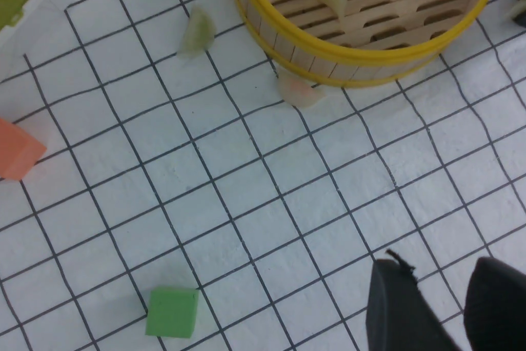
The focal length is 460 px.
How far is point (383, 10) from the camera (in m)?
0.40
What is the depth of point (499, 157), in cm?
42.4
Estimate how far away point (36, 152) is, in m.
0.39
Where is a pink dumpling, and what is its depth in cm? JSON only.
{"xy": [297, 91], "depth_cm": 41.4}
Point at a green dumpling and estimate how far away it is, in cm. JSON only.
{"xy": [195, 30], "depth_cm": 41.9}
